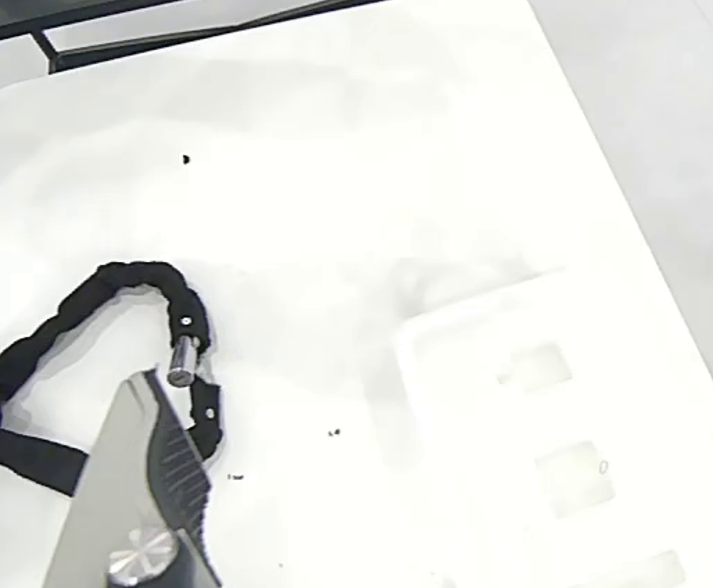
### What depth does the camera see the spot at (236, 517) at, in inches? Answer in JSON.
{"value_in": 20.8}

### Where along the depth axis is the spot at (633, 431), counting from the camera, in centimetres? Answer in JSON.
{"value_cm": 46.9}

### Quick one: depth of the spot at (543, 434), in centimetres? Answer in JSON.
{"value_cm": 48.2}

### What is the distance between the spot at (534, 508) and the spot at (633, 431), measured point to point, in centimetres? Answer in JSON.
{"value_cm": 9.6}

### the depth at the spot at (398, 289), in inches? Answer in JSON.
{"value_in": 23.3}

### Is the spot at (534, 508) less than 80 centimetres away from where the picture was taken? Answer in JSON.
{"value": true}

